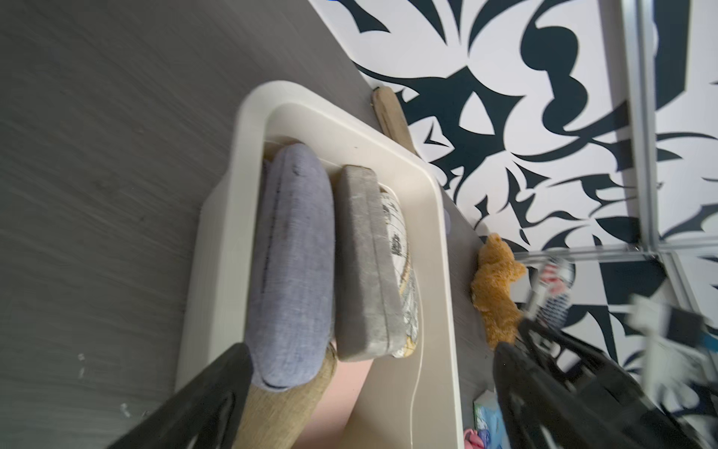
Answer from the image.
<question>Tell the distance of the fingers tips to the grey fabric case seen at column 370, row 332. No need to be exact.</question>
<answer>About 8 centimetres from the grey fabric case seen at column 370, row 332.</answer>
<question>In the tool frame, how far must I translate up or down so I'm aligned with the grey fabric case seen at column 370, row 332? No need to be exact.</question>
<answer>The up/down offset of the grey fabric case seen at column 370, row 332 from the tool axis, in gripper coordinates, is 6 centimetres down.</answer>
